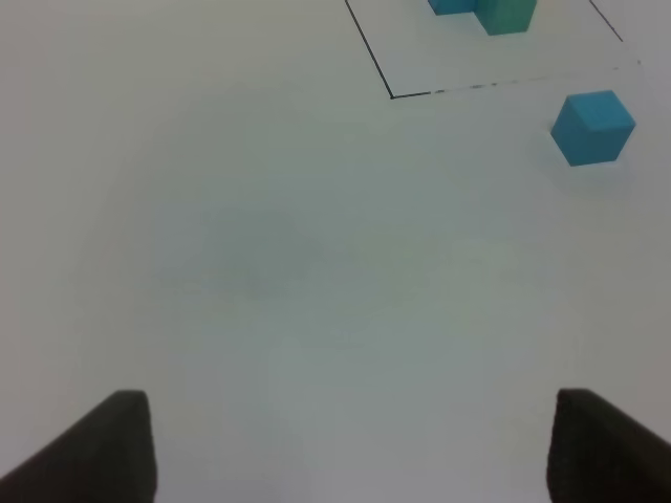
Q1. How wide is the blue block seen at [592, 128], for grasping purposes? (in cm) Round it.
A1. approx. 6 centimeters

